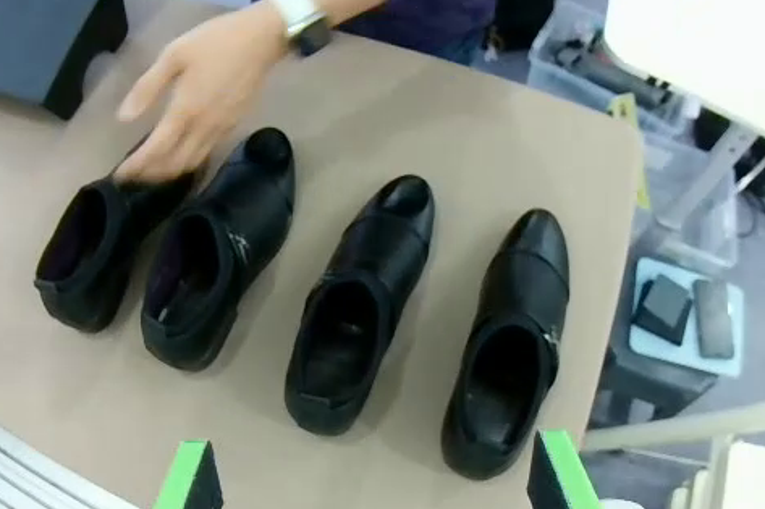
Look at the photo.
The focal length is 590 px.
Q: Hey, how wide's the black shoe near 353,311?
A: Around 7.3 centimeters.
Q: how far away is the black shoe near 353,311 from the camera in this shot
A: Around 52.3 centimeters.
